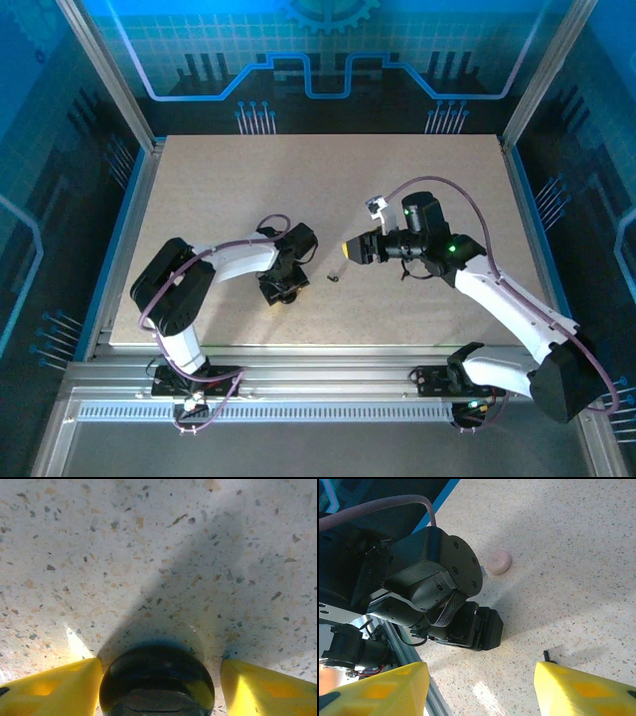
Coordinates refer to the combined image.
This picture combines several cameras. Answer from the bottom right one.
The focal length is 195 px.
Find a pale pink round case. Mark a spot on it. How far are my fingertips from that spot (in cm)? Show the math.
Where the fingertips would meet: pixel (481, 671), depth ≈ 9.3 cm
Pale pink round case: pixel (499, 561), depth ≈ 36.6 cm
Forward = object depth - fingertip depth = 36.6 - 9.3 = 27.3 cm
Right of the fingertips ≈ 3.9 cm
Down from the fingertips ≈ -10.6 cm
Straight-line distance = √(forward² + right² + down²) = √(27.3² + 3.9² + (-10.6)²) = 29.5 cm
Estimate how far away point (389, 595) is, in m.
0.163
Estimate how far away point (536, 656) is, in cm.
28.3
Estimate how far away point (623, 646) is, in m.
0.230
